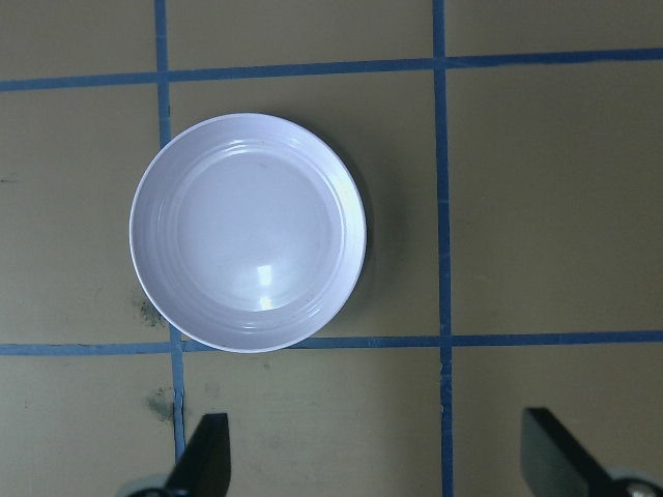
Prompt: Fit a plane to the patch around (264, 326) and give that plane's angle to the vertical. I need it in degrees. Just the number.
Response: 56

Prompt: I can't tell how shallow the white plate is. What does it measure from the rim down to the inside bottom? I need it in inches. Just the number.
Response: 1.0

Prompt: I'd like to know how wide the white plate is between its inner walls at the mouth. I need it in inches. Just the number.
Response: 7.5

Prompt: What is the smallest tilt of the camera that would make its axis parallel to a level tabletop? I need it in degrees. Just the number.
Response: 85

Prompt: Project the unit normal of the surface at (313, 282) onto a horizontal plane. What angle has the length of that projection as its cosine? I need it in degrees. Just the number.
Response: 77

